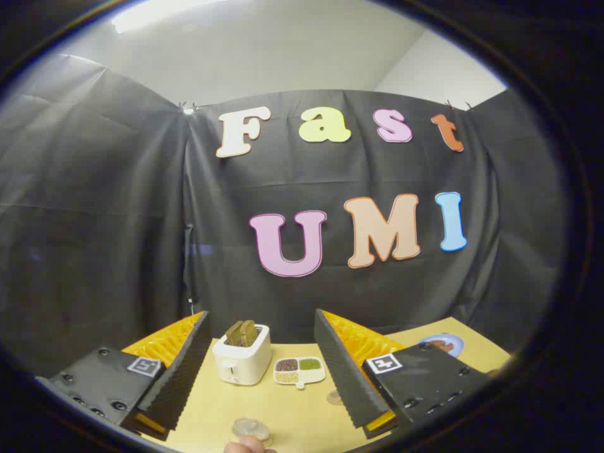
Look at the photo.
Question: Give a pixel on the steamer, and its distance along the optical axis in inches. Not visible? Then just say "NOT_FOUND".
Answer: NOT_FOUND

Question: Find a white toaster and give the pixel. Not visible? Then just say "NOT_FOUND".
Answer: (x=243, y=362)

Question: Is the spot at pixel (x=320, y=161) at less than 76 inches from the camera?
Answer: Yes

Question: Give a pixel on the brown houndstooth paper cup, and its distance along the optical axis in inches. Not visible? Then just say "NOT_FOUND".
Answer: NOT_FOUND

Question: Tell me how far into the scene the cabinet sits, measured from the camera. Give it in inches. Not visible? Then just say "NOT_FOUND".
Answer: NOT_FOUND

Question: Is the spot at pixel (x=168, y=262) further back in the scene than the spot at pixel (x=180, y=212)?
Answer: No

